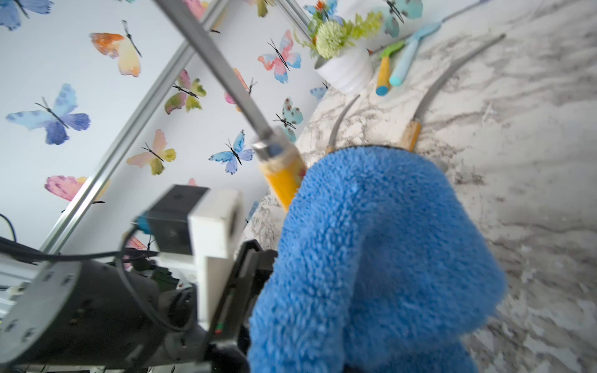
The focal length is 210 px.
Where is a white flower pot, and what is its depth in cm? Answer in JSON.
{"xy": [347, 70], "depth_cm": 50.0}
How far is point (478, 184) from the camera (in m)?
0.237
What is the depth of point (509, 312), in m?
0.174
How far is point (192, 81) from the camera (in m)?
0.613
